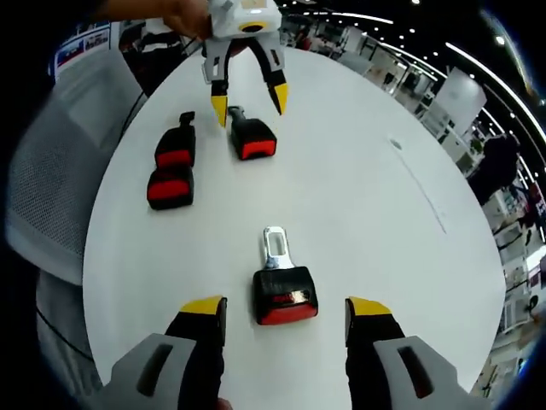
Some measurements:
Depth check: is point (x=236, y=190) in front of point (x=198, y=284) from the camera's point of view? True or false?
False.

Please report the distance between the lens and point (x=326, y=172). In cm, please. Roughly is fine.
25

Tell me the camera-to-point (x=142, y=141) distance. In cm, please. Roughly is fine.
22

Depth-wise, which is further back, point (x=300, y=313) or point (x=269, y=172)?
point (x=269, y=172)

